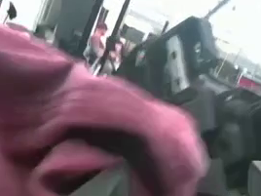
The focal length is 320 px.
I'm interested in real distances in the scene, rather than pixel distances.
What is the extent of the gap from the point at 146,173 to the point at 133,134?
0.016 meters

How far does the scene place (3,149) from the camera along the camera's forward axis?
121 millimetres

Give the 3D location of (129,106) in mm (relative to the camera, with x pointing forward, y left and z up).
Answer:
(110, 0, -3)

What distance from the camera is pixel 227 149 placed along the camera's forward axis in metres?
0.191

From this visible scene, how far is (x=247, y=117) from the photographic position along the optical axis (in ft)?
0.630

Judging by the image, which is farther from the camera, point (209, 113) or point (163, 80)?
point (163, 80)

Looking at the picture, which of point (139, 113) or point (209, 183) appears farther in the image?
point (209, 183)

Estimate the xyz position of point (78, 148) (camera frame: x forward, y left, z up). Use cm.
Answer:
(11.0, 1.8, -1.8)

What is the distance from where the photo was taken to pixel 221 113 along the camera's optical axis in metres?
0.198

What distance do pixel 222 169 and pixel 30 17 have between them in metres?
4.608

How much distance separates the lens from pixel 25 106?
0.121 metres

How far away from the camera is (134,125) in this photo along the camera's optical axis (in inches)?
4.25

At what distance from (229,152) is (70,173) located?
11.7cm

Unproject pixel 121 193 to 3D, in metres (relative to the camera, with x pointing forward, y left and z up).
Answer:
(0.092, 0.003, -0.028)

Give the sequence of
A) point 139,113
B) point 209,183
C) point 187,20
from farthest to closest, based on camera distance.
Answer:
1. point 187,20
2. point 209,183
3. point 139,113

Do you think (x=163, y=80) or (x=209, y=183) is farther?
(x=163, y=80)

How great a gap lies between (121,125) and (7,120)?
0.045m

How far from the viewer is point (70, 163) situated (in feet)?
0.347

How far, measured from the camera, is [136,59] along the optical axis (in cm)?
25.7

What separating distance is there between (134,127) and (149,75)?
0.141 m

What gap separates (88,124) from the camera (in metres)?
0.110

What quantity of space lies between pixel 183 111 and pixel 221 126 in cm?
2.6

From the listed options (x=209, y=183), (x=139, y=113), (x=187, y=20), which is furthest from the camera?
(x=187, y=20)
